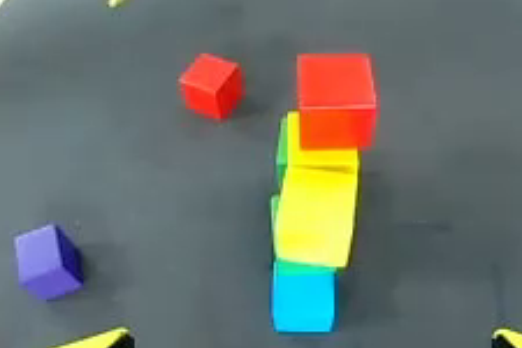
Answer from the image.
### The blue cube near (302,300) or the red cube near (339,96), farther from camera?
The blue cube.

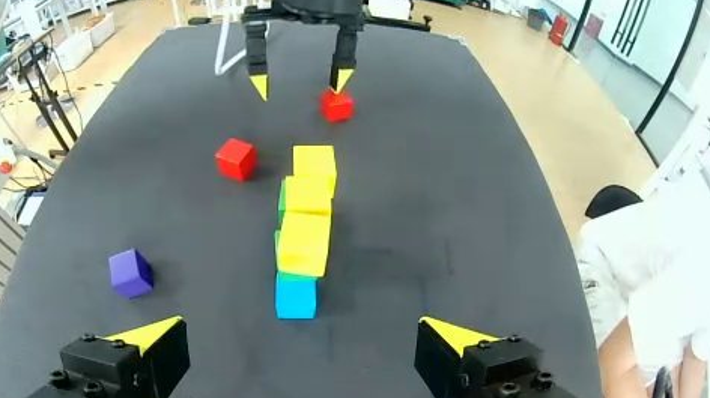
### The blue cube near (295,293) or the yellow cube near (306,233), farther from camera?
The blue cube.

